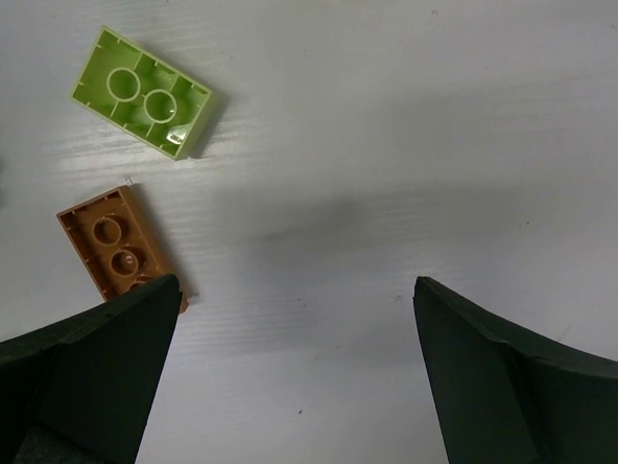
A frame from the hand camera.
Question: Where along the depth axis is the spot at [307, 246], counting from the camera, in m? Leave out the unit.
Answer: 0.198

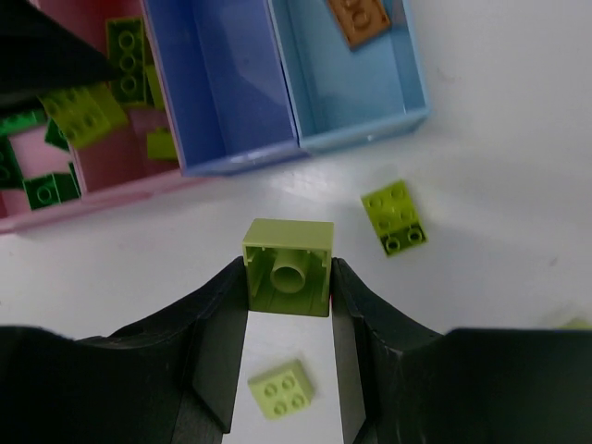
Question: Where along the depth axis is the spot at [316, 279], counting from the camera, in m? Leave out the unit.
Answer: 0.133

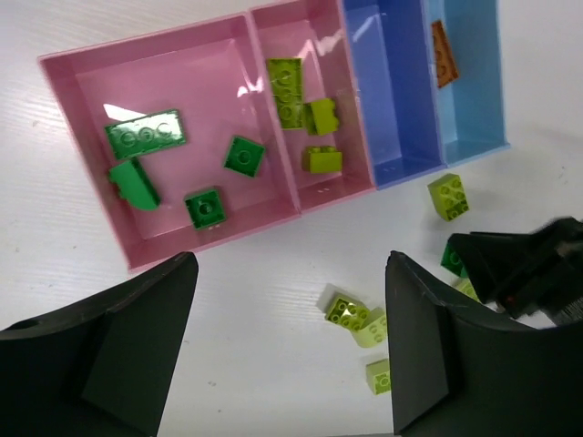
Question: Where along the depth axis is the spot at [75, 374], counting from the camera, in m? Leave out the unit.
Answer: 0.071

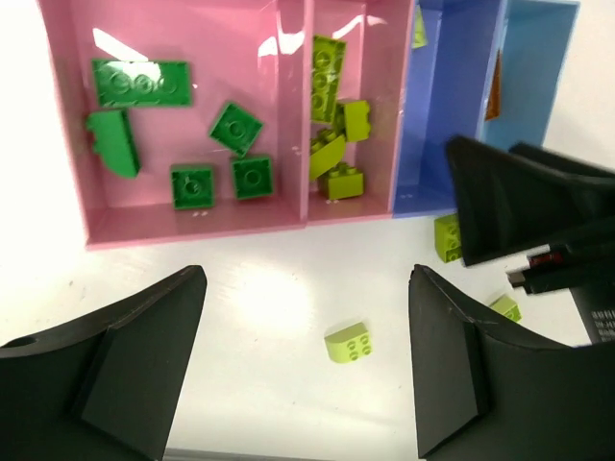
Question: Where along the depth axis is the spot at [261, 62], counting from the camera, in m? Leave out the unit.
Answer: 0.298

